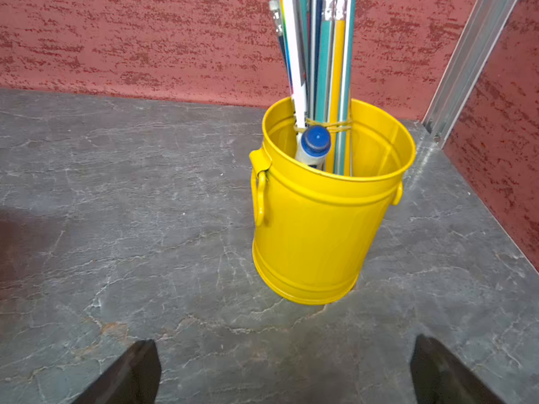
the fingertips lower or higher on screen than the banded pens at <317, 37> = lower
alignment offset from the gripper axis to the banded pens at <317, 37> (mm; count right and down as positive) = [19, -80]
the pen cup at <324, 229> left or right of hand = right
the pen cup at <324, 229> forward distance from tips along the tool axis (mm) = 86
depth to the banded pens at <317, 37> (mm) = 177
